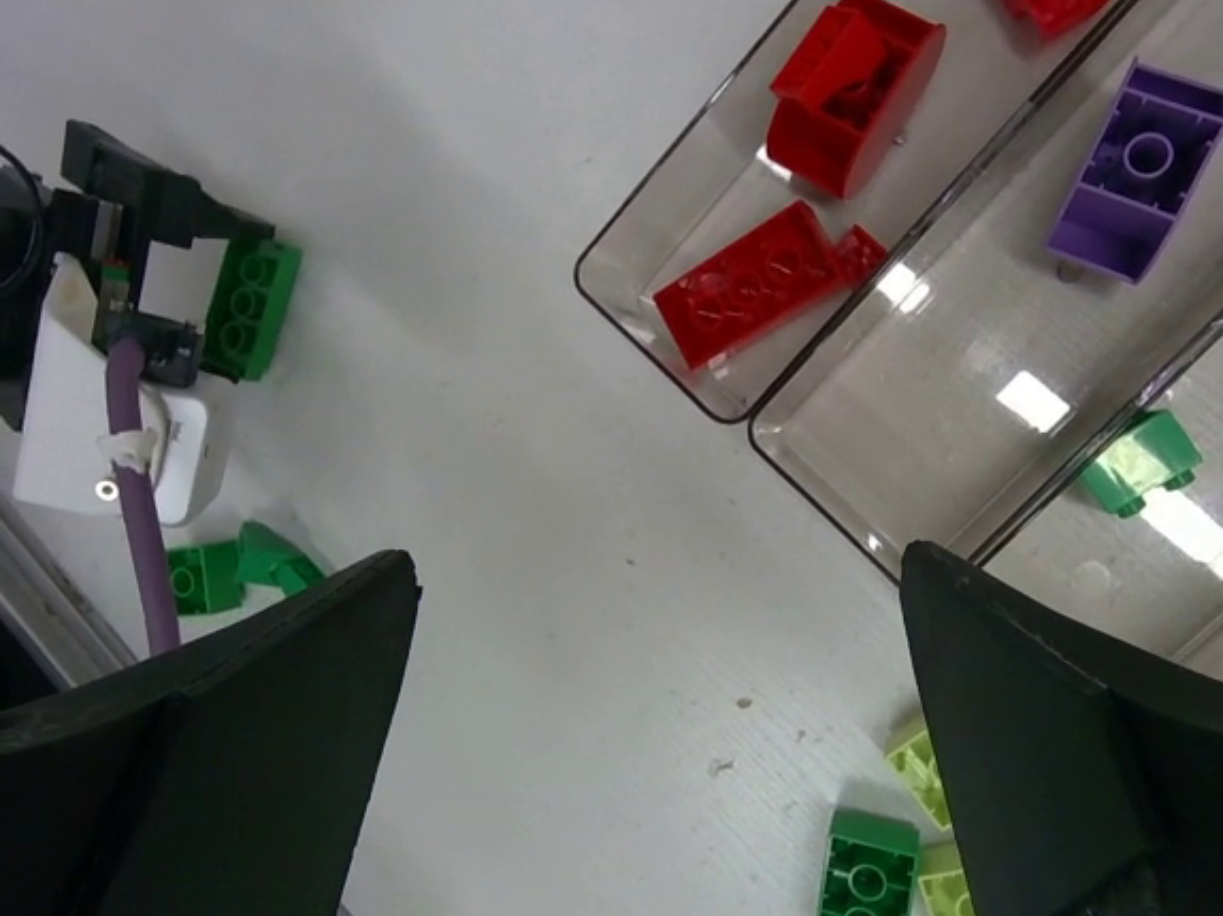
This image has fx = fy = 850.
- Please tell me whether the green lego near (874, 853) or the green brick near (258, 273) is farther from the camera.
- The green brick.
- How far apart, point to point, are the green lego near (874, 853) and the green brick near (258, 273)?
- 351 mm.
